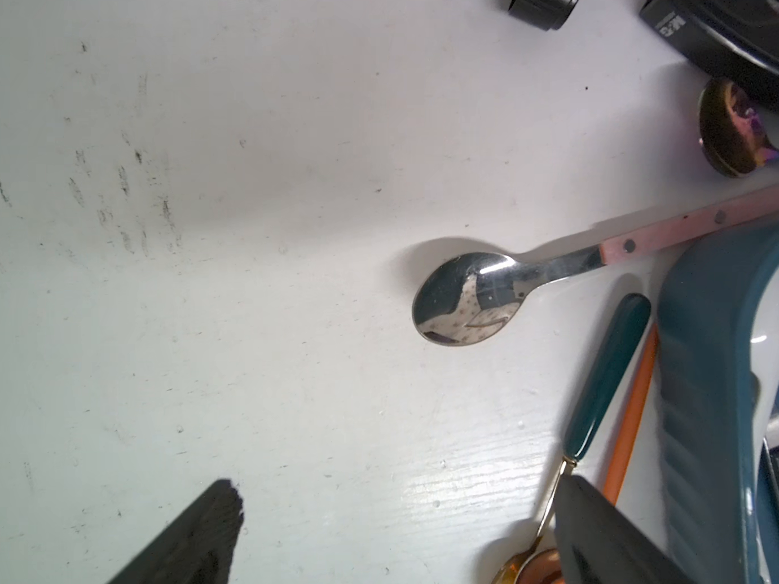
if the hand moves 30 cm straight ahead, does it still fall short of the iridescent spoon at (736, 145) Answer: no
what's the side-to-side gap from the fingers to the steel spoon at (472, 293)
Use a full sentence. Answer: The left/right gap between the gripper fingers and the steel spoon at (472, 293) measures 3.2 cm to the right.
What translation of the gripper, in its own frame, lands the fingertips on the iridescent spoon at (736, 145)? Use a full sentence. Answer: In the end effector's own frame, reaching the iridescent spoon at (736, 145) takes a move of 15.7 cm to the right, 6.1 cm up and 12.3 cm forward.
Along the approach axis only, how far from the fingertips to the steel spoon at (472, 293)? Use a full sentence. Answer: Only counting the approach direction, the steel spoon at (472, 293) is forward of the fingertip plane by 8.9 cm.
